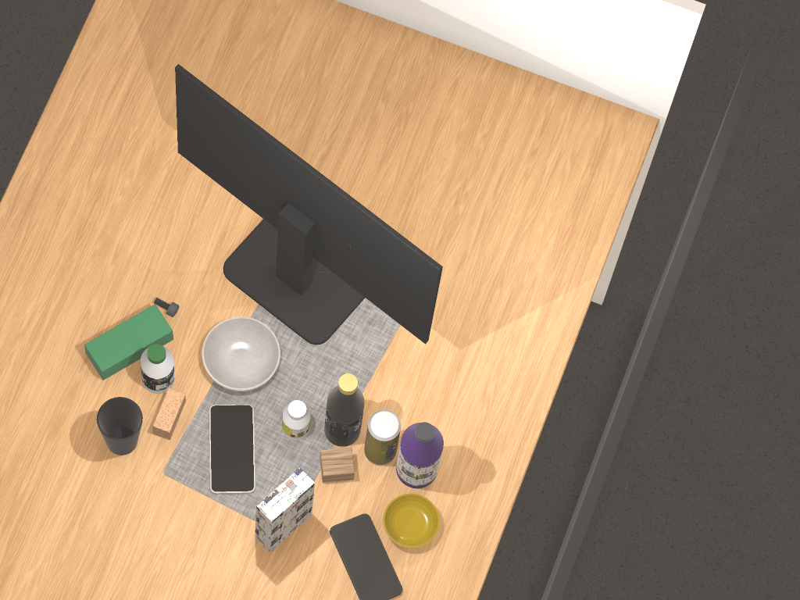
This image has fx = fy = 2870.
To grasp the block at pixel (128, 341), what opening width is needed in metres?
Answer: approx. 0.06 m
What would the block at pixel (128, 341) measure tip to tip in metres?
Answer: approx. 0.14 m
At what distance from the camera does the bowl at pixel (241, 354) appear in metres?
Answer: approx. 4.75 m
